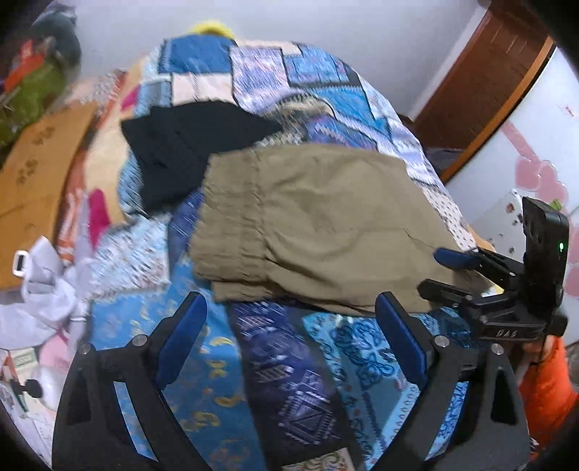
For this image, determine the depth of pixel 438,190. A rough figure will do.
about 19 inches
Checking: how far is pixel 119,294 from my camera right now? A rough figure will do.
about 7 inches
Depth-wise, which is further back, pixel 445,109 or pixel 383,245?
pixel 445,109
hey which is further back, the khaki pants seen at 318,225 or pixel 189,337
the khaki pants seen at 318,225
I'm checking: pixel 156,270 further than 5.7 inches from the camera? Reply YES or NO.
YES
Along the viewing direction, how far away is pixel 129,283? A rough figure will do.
about 8 inches
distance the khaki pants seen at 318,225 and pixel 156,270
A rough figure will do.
about 7 inches
